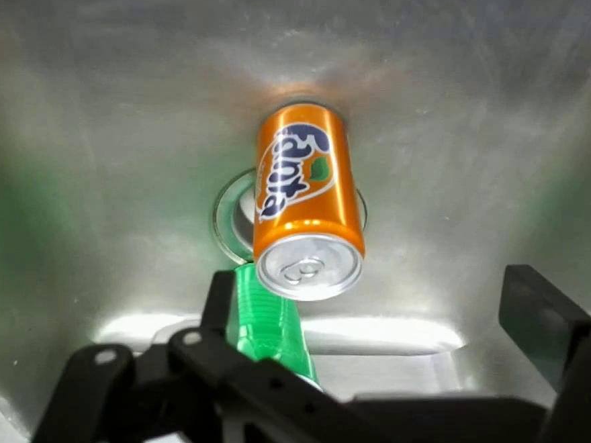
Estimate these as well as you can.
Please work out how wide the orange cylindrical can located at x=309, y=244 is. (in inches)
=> Close to 2 inches.
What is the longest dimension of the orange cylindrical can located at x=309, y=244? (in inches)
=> My estimate is 5 inches.
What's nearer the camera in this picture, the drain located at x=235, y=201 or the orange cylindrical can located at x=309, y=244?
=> It looks like the orange cylindrical can is nearer.
